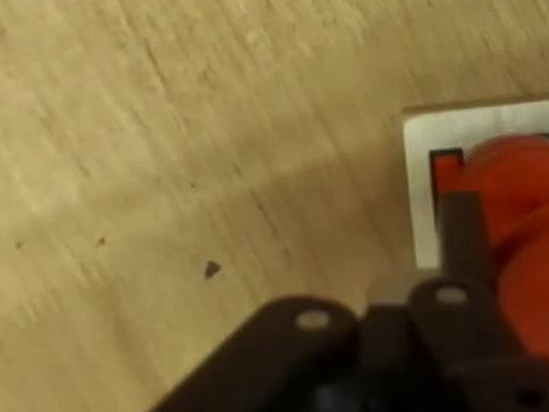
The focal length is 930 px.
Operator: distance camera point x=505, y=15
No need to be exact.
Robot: 22 cm
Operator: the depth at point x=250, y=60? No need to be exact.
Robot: 23 cm
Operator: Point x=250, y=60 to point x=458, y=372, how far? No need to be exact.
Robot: 14 cm
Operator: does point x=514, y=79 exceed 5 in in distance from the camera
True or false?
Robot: True
